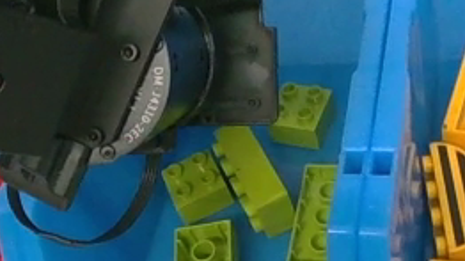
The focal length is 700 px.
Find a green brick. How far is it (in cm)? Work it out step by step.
Position in the image: (302, 125)
Edges: (295, 147), (310, 86)
Apparent size = sqrt((310 - 295)^2 + (147 - 86)^2) = 63 px
Physical size: about 3.7 cm
Depth = focal length * physical size / apparent size = 700 * 3.7 / 63 = 41.1 cm
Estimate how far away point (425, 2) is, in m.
0.333
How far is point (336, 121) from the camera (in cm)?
41.7
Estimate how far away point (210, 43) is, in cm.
25.7
